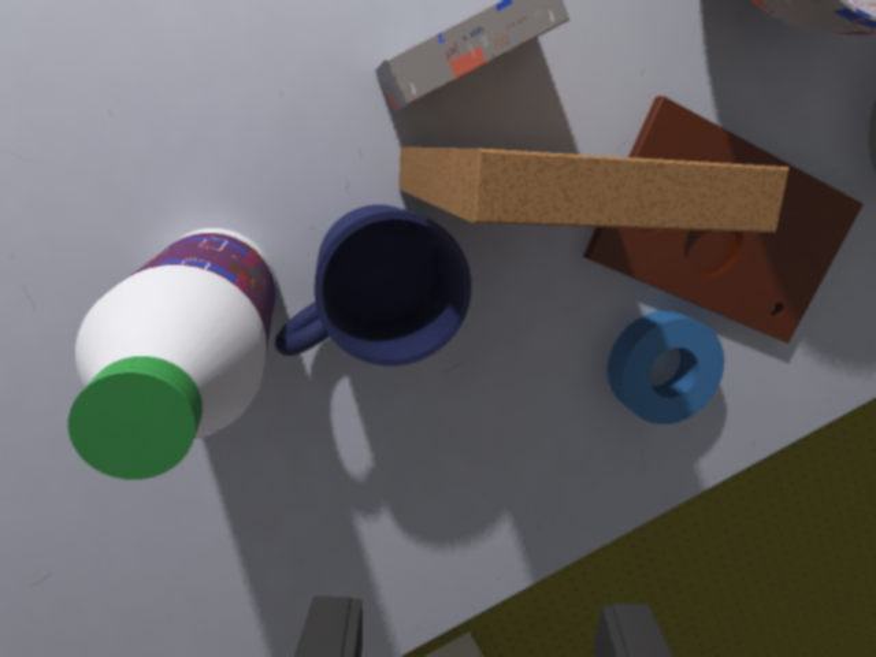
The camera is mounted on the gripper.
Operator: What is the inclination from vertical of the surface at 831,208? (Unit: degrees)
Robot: 90
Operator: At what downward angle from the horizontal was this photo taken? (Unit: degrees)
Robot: 70
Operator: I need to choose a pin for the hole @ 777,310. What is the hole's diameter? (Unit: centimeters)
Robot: 1.0
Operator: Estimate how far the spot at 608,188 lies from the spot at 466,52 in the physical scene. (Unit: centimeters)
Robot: 12.1
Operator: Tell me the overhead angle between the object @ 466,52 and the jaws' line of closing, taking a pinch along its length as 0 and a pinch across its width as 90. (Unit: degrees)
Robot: 29
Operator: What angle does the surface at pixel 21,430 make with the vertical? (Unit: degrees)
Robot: 90
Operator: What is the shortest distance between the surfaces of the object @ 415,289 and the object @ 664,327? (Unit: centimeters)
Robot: 11.7
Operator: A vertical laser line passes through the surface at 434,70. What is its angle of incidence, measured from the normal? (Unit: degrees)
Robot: 0
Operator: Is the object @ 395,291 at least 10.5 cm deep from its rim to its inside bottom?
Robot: no
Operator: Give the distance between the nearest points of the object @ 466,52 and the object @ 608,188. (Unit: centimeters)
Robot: 1.8
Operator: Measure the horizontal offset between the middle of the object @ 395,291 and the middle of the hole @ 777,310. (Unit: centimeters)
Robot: 24.8
